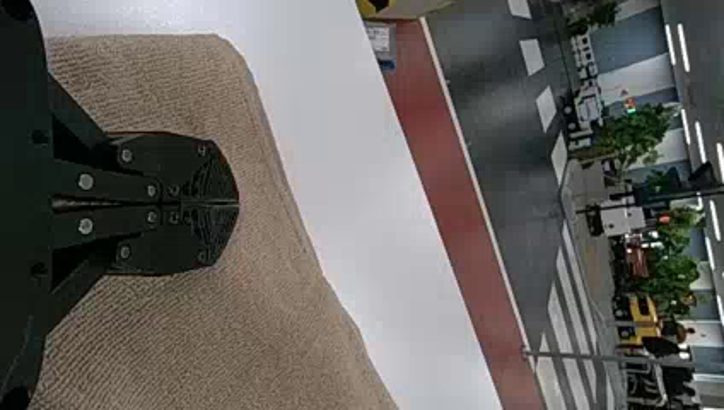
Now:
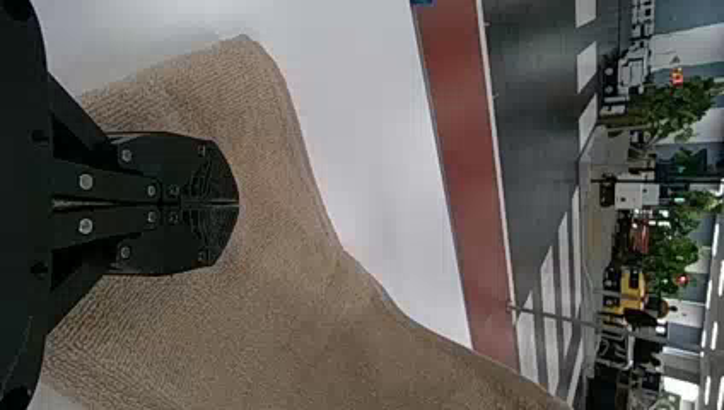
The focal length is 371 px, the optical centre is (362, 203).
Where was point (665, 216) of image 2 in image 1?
[655, 236]
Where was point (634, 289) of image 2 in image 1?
[646, 315]
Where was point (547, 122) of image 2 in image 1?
[522, 162]
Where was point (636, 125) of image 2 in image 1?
[604, 154]
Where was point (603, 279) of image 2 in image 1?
[613, 309]
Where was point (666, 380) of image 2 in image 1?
[707, 408]
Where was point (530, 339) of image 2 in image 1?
[554, 385]
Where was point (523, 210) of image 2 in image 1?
[518, 250]
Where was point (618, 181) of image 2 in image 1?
[602, 209]
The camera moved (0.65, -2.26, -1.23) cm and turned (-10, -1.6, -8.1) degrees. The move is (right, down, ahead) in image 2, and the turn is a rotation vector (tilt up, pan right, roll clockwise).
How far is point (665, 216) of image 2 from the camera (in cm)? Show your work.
In image 1: (655, 236)
Lens distortion: small
Without the rotation = (655, 236) rotated by (10, 1.6, 8.1) degrees = (666, 214)
Shift in y = 214 - 216 = -2 px, too small to triangulate
Depth ≈ 955.4 cm
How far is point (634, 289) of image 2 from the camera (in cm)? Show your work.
In image 1: (646, 315)
Lens distortion: small
Without the rotation = (646, 315) rotated by (10, 1.6, 8.1) degrees = (635, 287)
Shift in y = 287 - 289 = -2 px, too small to triangulate
Depth ≈ 788.4 cm
